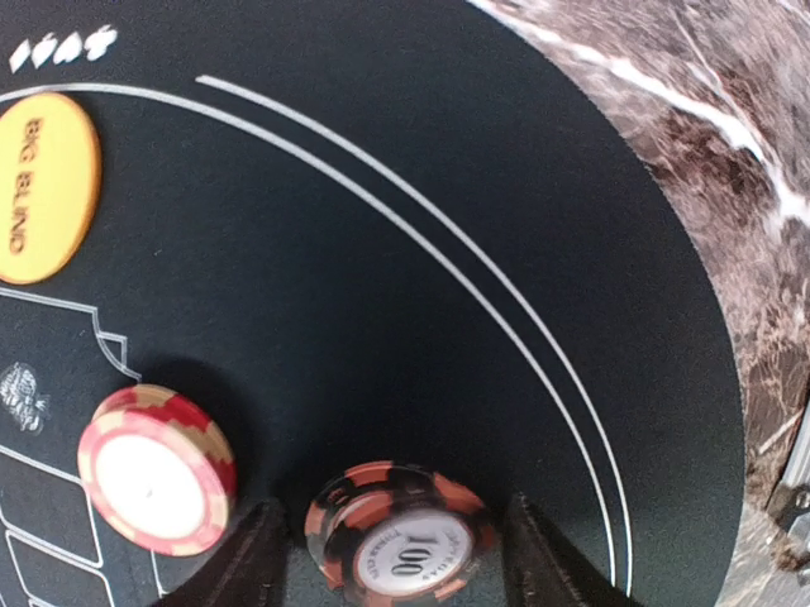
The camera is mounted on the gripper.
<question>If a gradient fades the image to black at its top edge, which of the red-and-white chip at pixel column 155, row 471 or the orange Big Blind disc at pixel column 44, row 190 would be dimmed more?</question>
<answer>the orange Big Blind disc</answer>
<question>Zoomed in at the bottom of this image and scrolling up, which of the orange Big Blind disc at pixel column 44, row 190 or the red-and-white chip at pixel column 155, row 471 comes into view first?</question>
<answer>the red-and-white chip</answer>
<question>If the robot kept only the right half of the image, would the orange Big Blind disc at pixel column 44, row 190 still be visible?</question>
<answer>no</answer>
